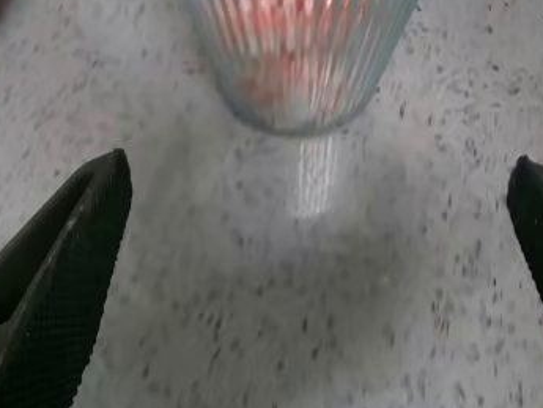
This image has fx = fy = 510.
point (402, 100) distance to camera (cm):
21
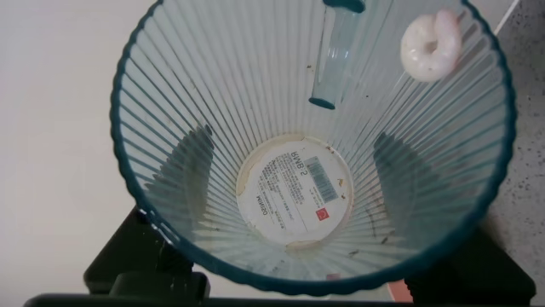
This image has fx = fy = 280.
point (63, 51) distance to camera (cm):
34
